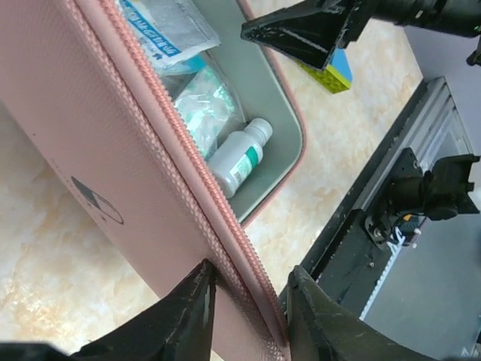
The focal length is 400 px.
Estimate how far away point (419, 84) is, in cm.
78.1
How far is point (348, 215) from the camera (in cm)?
64.7
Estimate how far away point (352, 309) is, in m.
0.632
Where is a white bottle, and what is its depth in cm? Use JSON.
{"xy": [237, 158], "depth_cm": 43.3}
